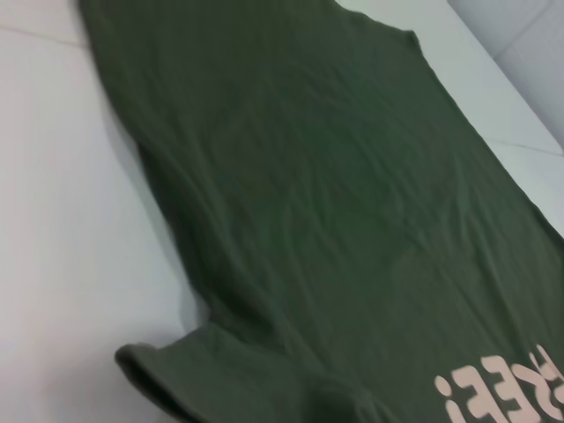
What is the distance between the camera and the spot at 369,176?
a: 26.5 centimetres
b: 15.0 centimetres
c: 46.9 centimetres
d: 83.0 centimetres

c

Say the depth of the spot at 131,50.
a: 17.9 centimetres
b: 8.3 centimetres
c: 38.9 centimetres
d: 3.8 centimetres

c

Distance of the spot at 51,90 relative to the spot at 367,278?
a: 23.8 centimetres
b: 12.0 centimetres
c: 47.2 centimetres
d: 93.8 centimetres

a

Check if the spot at 367,278 is closer to camera than the spot at 51,90.
a: Yes
b: No

b

I need to know if the spot at 332,183 is closer than 27 centimetres to the camera.
a: Yes
b: No

b

The spot at 332,183 from the spot at 131,50, distance?
a: 18.0 centimetres
b: 10.1 centimetres
c: 5.6 centimetres

a

